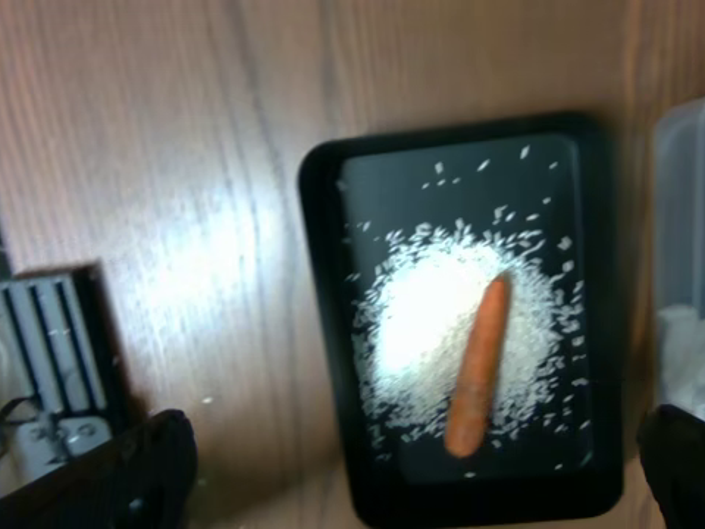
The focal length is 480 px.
Operator: Would turning the camera right swing it away from or toward the orange carrot?
Robot: toward
Operator: On which side should I place a label so it stays clear of the orange carrot, left or right?
Robot: left
